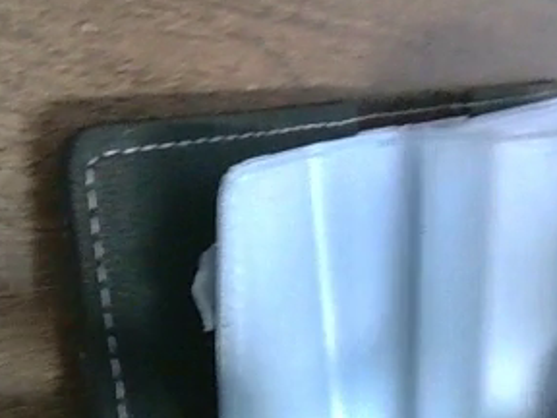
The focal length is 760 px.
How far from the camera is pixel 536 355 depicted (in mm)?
130

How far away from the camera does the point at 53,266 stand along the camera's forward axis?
0.092 m

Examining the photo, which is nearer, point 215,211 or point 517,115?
point 215,211

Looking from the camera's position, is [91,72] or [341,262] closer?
[91,72]

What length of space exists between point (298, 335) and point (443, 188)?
0.113 ft

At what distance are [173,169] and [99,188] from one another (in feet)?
0.037

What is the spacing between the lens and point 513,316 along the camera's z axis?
124mm

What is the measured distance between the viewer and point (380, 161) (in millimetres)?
120

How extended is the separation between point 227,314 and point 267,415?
0.055 feet

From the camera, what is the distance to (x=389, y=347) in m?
0.125

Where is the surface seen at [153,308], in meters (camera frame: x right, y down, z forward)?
(-0.016, 0.013, 0.099)

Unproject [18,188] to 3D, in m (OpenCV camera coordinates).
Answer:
(-0.030, -0.002, 0.087)

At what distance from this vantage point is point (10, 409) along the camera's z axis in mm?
89

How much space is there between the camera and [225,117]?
109 millimetres

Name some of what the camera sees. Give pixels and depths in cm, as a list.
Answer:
- card holder (405, 370): 12.9 cm

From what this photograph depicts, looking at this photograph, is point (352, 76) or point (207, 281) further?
point (352, 76)

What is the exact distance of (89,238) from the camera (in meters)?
0.092

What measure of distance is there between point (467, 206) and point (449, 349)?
0.024 metres
